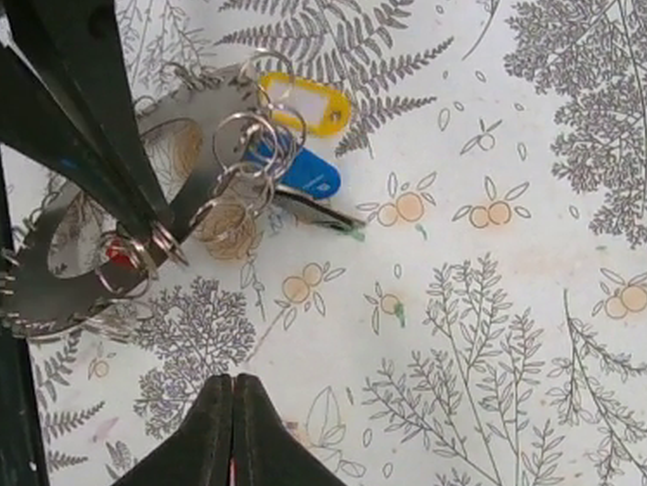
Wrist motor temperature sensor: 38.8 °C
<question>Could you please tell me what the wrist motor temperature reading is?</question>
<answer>The wrist motor temperature reading is 38.8 °C.</answer>
<question>Work out how far the yellow tag near (x=303, y=106) is from the camera's viewpoint.</question>
<answer>12.7 inches.</answer>
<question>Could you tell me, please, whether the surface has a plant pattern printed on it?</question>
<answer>Yes, it is printed with plants.</answer>
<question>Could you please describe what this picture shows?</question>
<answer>A curved metal piece strung with many metal rings, along with a yellow tag and a blue-headed item, is seen over a white surface printed with plants and orange fruits or berries, with dark gripper parts at the left and bottom edges.</answer>
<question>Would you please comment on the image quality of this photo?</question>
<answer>The photo is fairly well lit but somewhat soft and low in detail.</answer>
